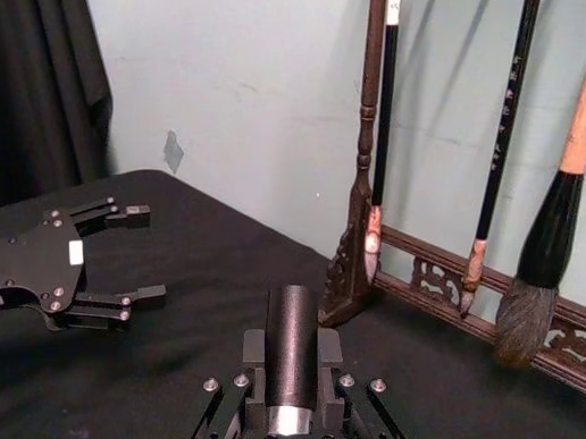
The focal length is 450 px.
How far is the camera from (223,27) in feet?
1.811

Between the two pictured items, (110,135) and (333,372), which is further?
(110,135)

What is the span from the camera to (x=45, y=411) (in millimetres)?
343

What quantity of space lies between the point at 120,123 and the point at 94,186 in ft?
0.727

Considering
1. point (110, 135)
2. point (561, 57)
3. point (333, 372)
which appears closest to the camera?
point (333, 372)

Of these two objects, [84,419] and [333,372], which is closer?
[333,372]

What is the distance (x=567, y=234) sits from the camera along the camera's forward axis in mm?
262

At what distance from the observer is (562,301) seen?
0.300m

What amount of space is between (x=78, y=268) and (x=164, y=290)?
2.21 inches

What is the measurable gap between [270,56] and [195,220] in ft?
0.819

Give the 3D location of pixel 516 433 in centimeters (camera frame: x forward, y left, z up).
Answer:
(33.4, -16.0, -15.4)

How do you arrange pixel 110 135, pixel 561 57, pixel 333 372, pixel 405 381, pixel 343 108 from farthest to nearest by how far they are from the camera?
pixel 110 135 > pixel 343 108 > pixel 405 381 > pixel 561 57 > pixel 333 372

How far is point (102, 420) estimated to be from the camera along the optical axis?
0.337 metres

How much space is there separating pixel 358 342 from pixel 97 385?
229mm

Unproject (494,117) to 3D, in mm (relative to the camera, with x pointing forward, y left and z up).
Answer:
(348, -155, 79)

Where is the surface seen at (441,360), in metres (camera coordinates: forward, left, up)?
(0.396, -0.127, -0.121)

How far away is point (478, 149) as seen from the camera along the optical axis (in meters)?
0.365

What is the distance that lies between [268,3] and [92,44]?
0.521 m

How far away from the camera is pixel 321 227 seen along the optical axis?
0.542 m

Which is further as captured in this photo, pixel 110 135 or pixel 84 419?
pixel 110 135

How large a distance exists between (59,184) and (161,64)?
0.415m

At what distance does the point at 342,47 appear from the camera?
43.2 cm

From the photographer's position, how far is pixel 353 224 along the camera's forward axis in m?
0.389
